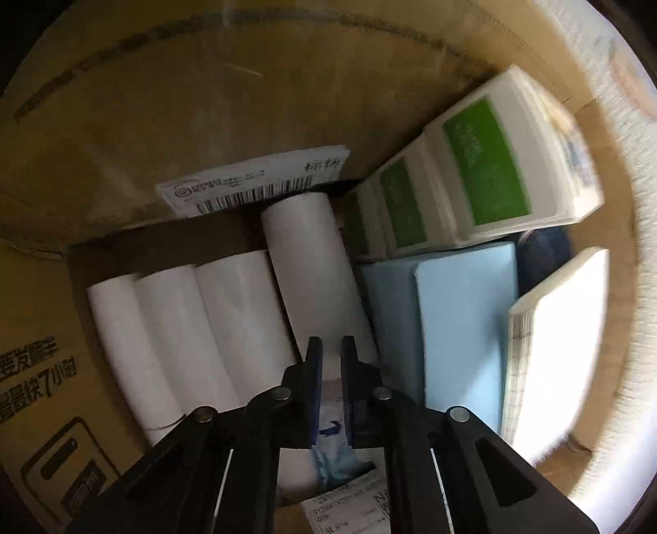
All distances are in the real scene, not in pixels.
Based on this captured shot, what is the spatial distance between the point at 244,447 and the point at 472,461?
0.184 ft

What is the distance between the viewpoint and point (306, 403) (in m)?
0.073

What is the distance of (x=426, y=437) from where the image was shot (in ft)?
0.172

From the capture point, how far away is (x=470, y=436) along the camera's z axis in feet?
0.162

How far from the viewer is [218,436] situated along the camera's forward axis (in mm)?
55

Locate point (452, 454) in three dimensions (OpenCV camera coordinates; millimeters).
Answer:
(32, 46, 48)

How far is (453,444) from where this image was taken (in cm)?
5.0

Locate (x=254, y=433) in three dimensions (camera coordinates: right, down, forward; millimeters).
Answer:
(-19, 40, 54)

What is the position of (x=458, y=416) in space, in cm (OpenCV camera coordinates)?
(3.8, 4.1, 5.8)

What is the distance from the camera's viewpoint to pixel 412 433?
0.055 m

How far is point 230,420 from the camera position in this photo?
62 mm

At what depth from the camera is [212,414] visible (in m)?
0.061

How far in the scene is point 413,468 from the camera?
0.140ft
